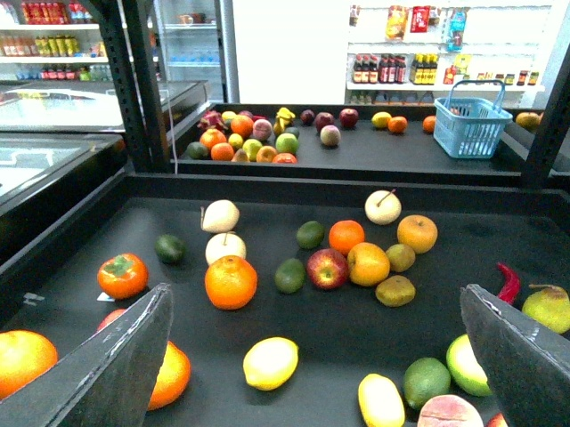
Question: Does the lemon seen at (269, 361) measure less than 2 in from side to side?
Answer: No.

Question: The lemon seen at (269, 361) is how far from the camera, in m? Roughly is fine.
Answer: The depth is 0.50 m.

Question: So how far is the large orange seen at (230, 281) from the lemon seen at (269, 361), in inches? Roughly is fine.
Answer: About 7 in apart.

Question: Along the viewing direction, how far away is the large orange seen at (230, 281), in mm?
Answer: 618 mm or so.

